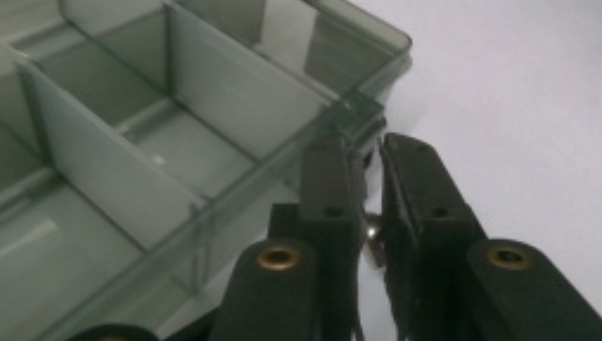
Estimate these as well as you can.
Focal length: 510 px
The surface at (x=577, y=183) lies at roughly 7.8 inches from the camera.
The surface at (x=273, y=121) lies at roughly 6.2 inches from the camera.
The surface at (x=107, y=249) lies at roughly 5.7 inches from the camera.
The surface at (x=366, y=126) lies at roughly 6.0 inches from the camera.
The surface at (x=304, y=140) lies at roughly 5.1 inches from the camera.
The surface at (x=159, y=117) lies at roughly 7.1 inches from the camera.
